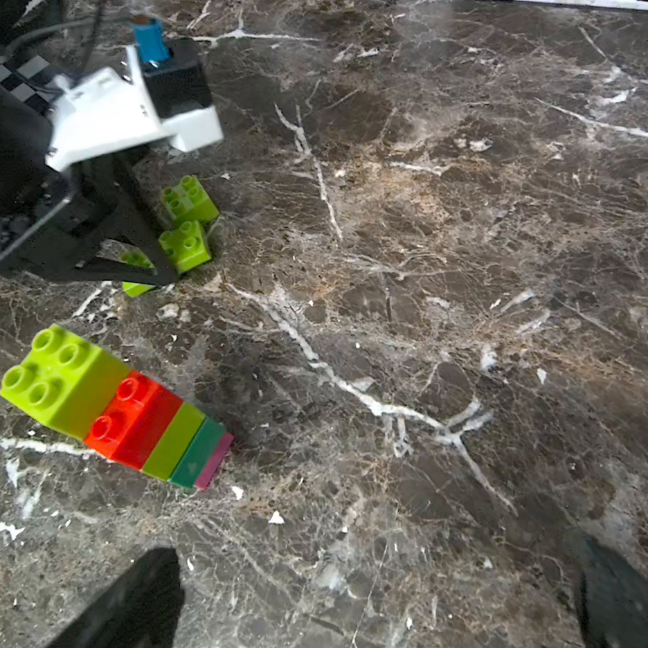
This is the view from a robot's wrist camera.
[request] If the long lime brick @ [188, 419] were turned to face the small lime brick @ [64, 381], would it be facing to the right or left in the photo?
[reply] left
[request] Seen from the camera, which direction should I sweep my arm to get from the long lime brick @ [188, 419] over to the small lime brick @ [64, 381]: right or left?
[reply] left
